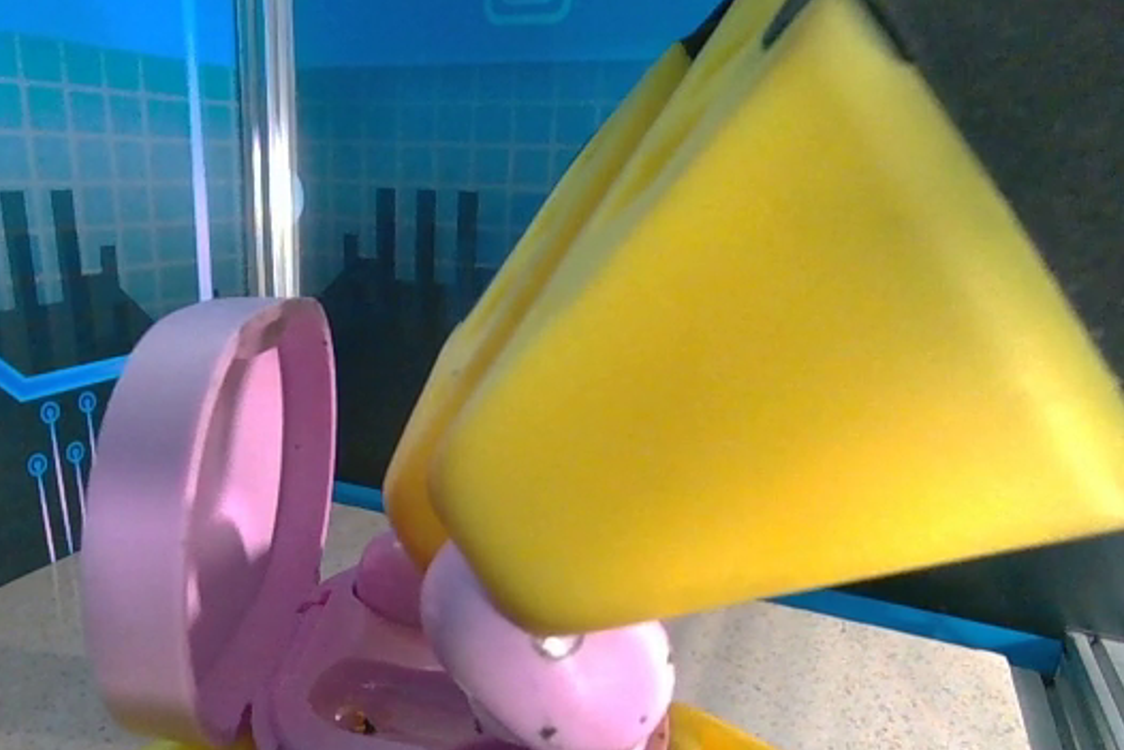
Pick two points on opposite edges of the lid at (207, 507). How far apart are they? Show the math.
Physical size ≈ 3.8 cm
Opposite edges: (178, 740), (233, 299)
Size in pixels = sqrt((233 - 178)^2 + (740 - 299)^2) = 444 px
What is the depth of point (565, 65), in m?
0.684
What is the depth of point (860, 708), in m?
0.527
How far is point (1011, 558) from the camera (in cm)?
63.1
